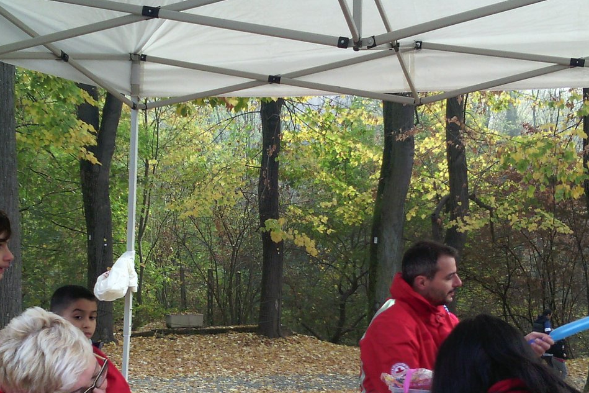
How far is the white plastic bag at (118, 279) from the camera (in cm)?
500.8
